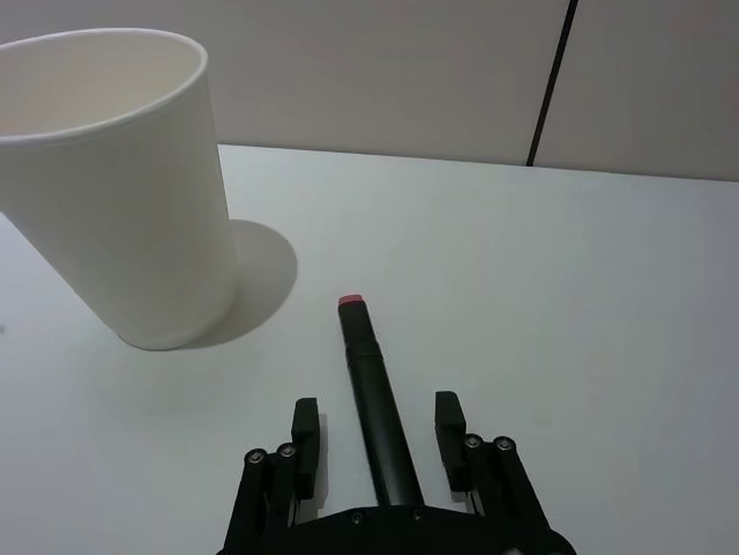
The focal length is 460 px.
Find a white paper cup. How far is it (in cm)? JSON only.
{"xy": [117, 186], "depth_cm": 14.0}
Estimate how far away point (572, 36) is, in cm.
25.5
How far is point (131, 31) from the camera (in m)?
0.18
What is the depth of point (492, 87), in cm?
28.3
